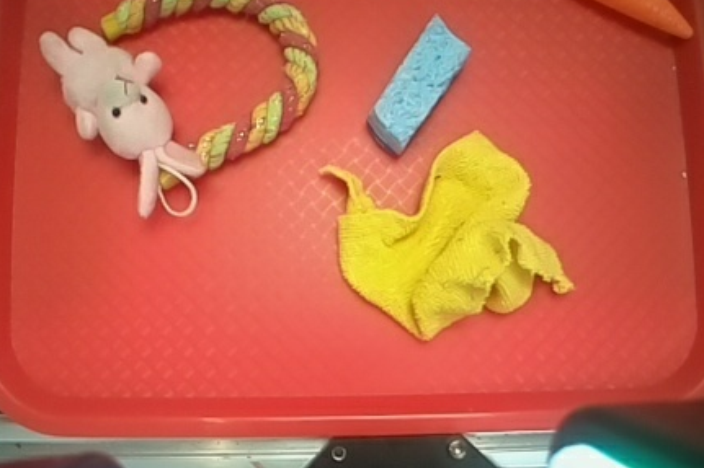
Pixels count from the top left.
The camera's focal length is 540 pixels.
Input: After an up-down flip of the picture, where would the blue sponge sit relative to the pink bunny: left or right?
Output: Right.
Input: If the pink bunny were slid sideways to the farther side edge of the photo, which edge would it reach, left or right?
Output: Right.
